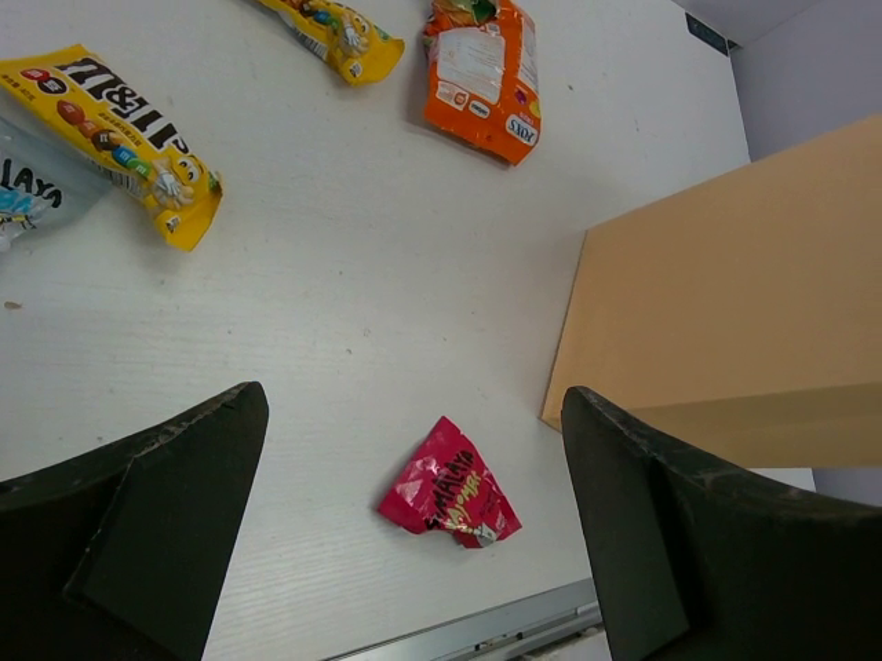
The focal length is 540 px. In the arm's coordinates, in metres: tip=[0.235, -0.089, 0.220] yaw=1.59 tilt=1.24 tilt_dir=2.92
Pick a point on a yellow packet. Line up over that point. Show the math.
Yellow packet: at (69, 88)
Going straight down, the gripper lands at: (217, 444)
Gap right in the image ≈ -0.104 m
Gap up in the image ≈ 0.175 m
Image right, in the arm's axes = (cos(yaw), sin(yaw)) = (cos(1.59), sin(1.59)) = (-0.019, 1.000)
Image up, in the arm's axes = (-sin(yaw), cos(yaw)) = (-1.000, -0.019)
Move = gap right × image right + gap up × image up = -0.104 × (-0.019, 1.000) + 0.175 × (-1.000, -0.019) = (-0.173, -0.107) m
Goal = tip + move = (0.235, -0.089) + (-0.173, -0.107) = (0.062, -0.196) m
Distance to move = √((-0.173)² + (-0.107)²) = 0.203 m
Lined up before moving (within 0.02 m)? 0.203 ≥ 0.02, so no
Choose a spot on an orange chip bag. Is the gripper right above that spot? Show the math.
Orange chip bag: at (478, 40)
Going straight down, the gripper lands at: (217, 444)
Gap right in the image ≈ 0.157 m
Gap up in the image ≈ 0.336 m
Image right, in the arm's axes = (cos(yaw), sin(yaw)) = (cos(1.59), sin(1.59)) = (-0.019, 1.000)
Image up, in the arm's axes = (-sin(yaw), cos(yaw)) = (-1.000, -0.019)
Move = gap right × image right + gap up × image up = 0.157 × (-0.019, 1.000) + 0.336 × (-1.000, -0.019) = (-0.339, 0.151) m
Goal = tip + move = (0.235, -0.089) + (-0.339, 0.151) = (-0.104, 0.062) m
Distance to move = √((-0.339)² + 0.151²) = 0.371 m
Lined up (within 0.02 m)? 0.371 ≥ 0.02, so no
